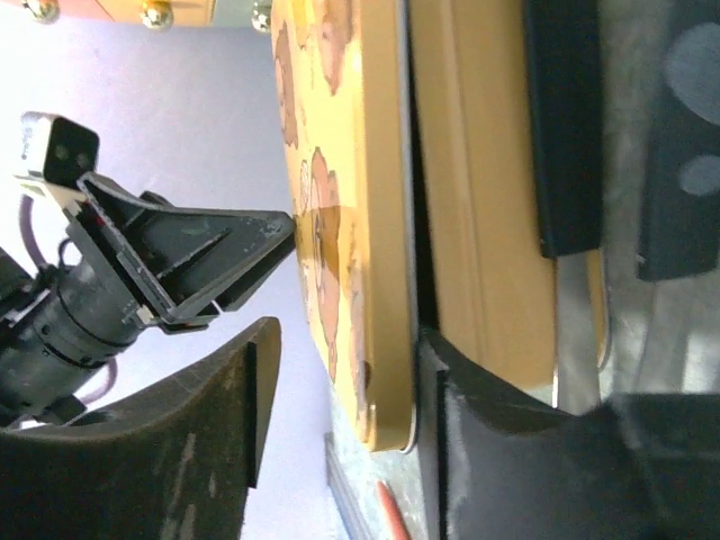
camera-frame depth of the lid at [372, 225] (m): 0.13
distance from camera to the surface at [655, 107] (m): 0.10
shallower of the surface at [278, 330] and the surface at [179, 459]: surface at [179, 459]
